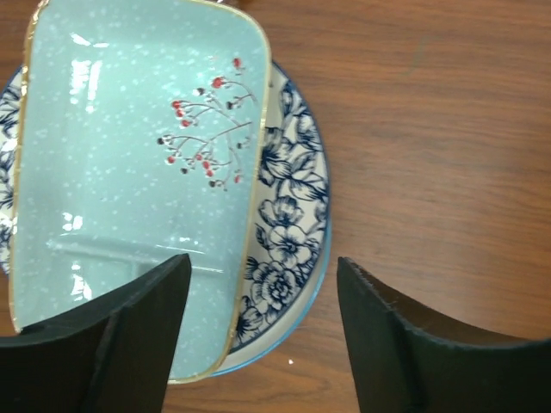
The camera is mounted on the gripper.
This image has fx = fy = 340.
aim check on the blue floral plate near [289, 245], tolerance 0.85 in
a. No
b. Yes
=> a
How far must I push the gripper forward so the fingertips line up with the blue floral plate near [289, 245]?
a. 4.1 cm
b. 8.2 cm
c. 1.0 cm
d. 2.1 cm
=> a
